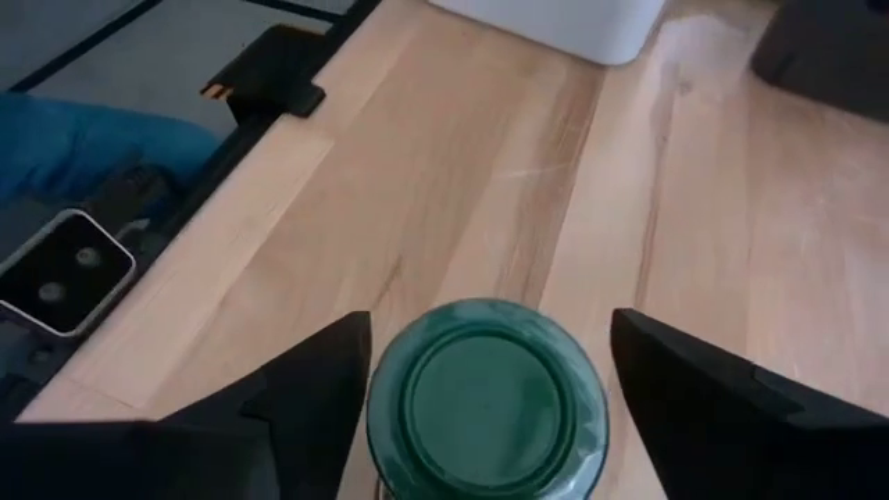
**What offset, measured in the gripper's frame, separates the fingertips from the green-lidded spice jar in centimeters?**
0.3 centimeters to the left, 0.1 centimeters down, 2.8 centimeters back

